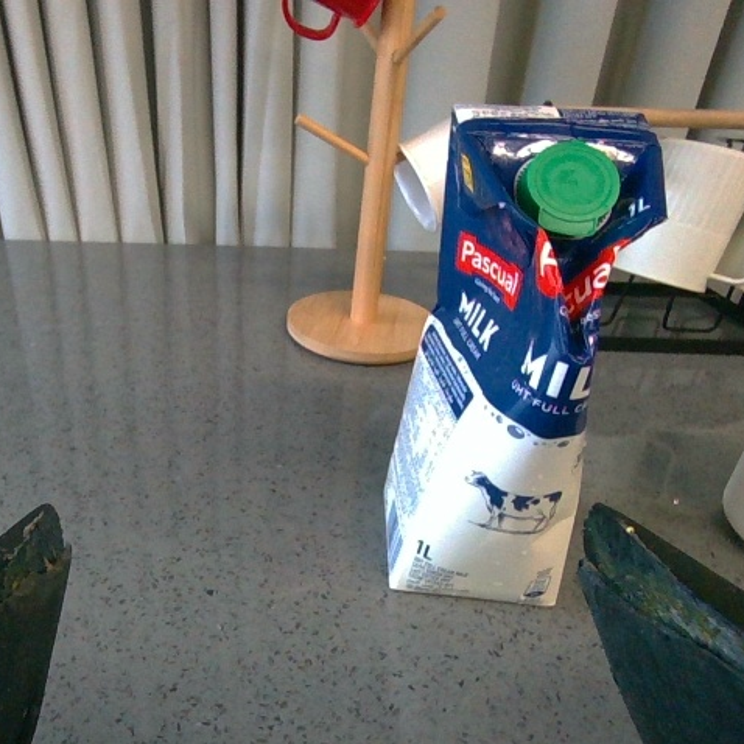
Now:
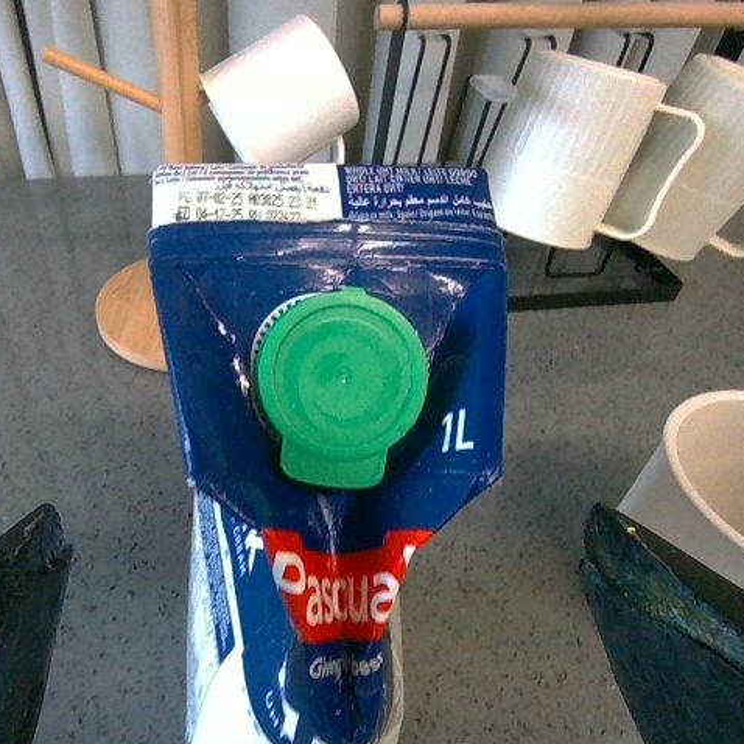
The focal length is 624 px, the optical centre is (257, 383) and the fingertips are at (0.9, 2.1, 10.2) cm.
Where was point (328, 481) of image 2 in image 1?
[565, 230]
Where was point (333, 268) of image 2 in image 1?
[562, 138]
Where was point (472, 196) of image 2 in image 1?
[637, 120]
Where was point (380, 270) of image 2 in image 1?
[588, 141]
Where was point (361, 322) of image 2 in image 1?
[582, 155]
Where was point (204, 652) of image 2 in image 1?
[437, 431]
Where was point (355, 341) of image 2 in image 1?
[579, 164]
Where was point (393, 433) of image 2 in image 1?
[601, 209]
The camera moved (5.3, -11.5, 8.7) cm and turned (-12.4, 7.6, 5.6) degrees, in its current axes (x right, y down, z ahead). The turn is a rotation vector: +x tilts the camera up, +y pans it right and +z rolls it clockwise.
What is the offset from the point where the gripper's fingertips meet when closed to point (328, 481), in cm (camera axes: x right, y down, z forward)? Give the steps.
Match in image 1: (565, 230)
Lens distortion: small
Without the rotation = (565, 230) rotated by (12.4, -7.6, -5.6) degrees = (465, 62)
Shift in y = 62 - 481 = -419 px
Pixels from centre = 62 - 383 = -321 px
Depth = (focal length × move down - pixels from centre × move ahead) / shift = (624 × (-11.5) - (-321) × 8.7) / (-419) = (-7176 - (-2792.7)) / (-419) = -4383.3 / (-419) = 10.5 cm
Right of the camera = (x - centre x) × depth / focal length = (328 - 257) × 10.5 / 624 = 1.2 cm
Down from the camera = (y - centre y) × depth / focal length = (481 - 383) × 10.5 / 624 = 1.6 cm
Offset = (right, down, depth) - fingertips = (1.2, 1.6, 10.5) - (0.9, 2.1, 10.2) = (0.3, -0.5, 0.3) cm
Between the fingers? maybe
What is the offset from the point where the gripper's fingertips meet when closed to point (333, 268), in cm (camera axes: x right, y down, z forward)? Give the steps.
Match in image 1: (562, 138)
Lens distortion: small
Without the rotation = (562, 138) rotated by (12.4, -7.6, -5.6) degrees = (462, -44)
Shift in y = -44 - 268 = -312 px
Pixels from centre = -44 - 383 = -427 px
Depth = (focal length × move down - pixels from centre × move ahead) / shift = (624 × (-11.5) - (-427) × 8.7) / (-312) = (-7176 - (-3714.9)) / (-312) = -3461.1 / (-312) = 11.1 cm
Right of the camera = (x - centre x) × depth / focal length = (333 - 257) × 11.1 / 624 = 1.4 cm
Down from the camera = (y - centre y) × depth / focal length = (268 - 383) × 11.1 / 624 = -2.0 cm
Offset = (right, down, depth) - fingertips = (1.4, -2.0, 11.1) - (0.9, 2.1, 10.2) = (0.5, -4.1, 0.9) cm
Between the fingers? no
